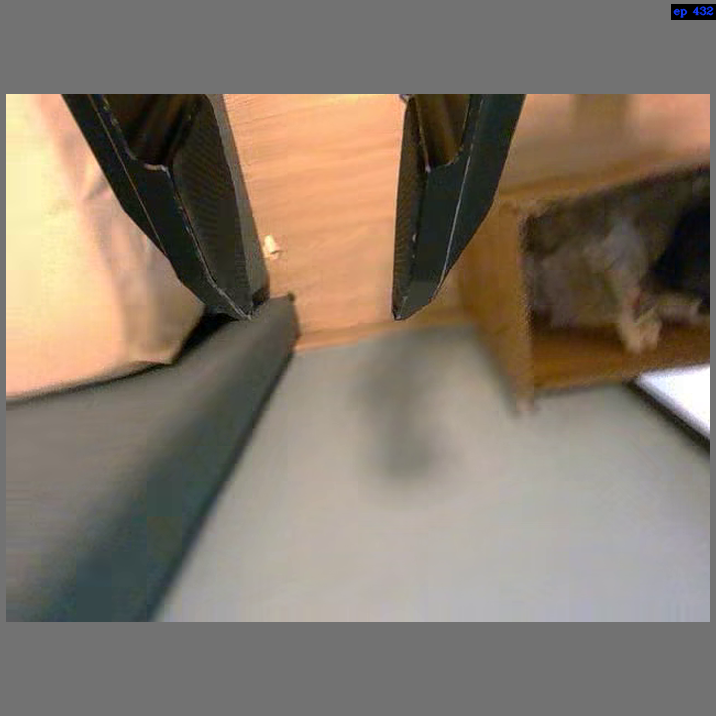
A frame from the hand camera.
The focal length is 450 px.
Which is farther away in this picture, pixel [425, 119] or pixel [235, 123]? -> pixel [235, 123]
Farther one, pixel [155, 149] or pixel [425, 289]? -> pixel [425, 289]
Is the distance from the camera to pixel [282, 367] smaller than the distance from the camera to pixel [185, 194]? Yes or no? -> no
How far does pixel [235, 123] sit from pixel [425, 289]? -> roughly 79.6 cm
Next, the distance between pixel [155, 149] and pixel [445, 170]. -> roughly 4.5 cm
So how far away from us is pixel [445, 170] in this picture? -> roughly 6.7 cm
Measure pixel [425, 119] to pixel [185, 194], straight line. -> roughly 4.0 cm
